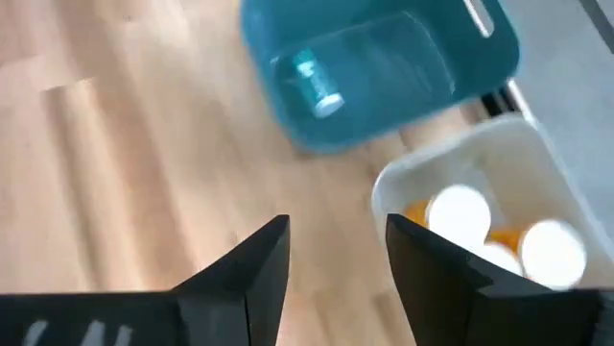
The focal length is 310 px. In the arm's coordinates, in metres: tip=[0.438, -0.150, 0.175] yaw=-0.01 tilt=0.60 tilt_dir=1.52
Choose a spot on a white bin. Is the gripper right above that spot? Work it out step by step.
White bin: at (513, 178)
Where the gripper would land: (319, 240)
Error right in the picture ≈ 0.165 m
Error up in the picture ≈ 0.052 m
Picture right, in the arm's axes = (cos(yaw), sin(yaw)) = (cos(-0.01), sin(-0.01)) = (1.000, -0.010)
Picture up, in the arm's axes = (-sin(yaw), cos(yaw)) = (0.010, 1.000)
Move = error right × picture right + error up × picture up = 0.165 × (1.000, -0.010) + 0.052 × (0.010, 1.000) = (0.166, 0.050) m
New position = tip + move = (0.438, -0.150) + (0.166, 0.050) = (0.604, -0.100) m
Length of the move = √(0.166² + 0.050²) = 0.173 m
Lined up (within 0.02 m)? 0.173 ≥ 0.02, so no
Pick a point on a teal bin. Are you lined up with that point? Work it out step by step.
Teal bin: at (384, 67)
Where the gripper would land: (319, 240)
Error right in the picture ≈ 0.064 m
Error up in the picture ≈ 0.169 m
Picture right, in the arm's axes = (cos(yaw), sin(yaw)) = (cos(-0.01), sin(-0.01)) = (1.000, -0.010)
Picture up, in the arm's axes = (-sin(yaw), cos(yaw)) = (0.010, 1.000)
Move = error right × picture right + error up × picture up = 0.064 × (1.000, -0.010) + 0.169 × (0.010, 1.000) = (0.066, 0.168) m
New position = tip + move = (0.438, -0.150) + (0.066, 0.168) = (0.504, 0.018) m
Length of the move = √(0.066² + 0.168²) = 0.180 m
Lined up (within 0.02 m)? 0.180 ≥ 0.02, so no
